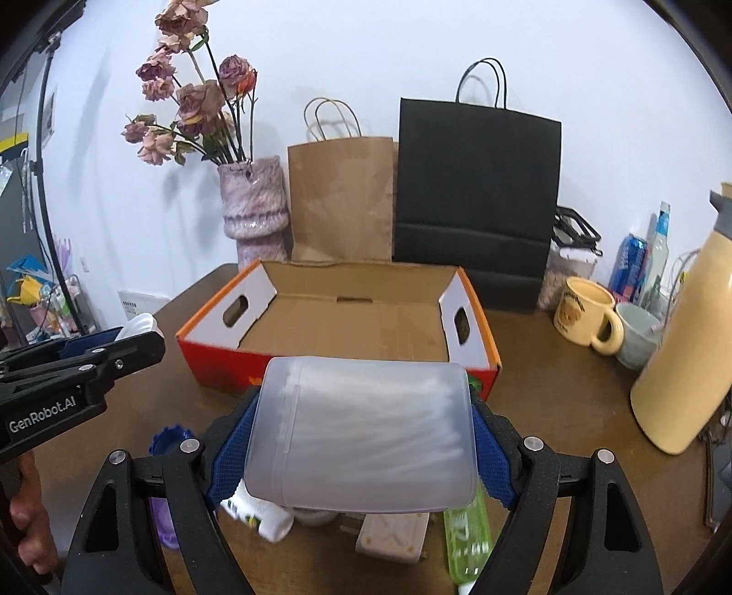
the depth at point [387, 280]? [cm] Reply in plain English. The estimated depth of point [387, 280] from the camera is 42.9cm.
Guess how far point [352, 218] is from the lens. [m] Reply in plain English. The distance from the camera to point [352, 218] is 0.463m.
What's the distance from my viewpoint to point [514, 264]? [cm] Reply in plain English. The camera is separated from point [514, 264] by 39.0cm.
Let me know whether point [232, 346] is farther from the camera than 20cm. yes
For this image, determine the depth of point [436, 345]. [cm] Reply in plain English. The distance between the lens and point [436, 345] is 35.3cm.
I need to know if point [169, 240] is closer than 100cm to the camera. yes
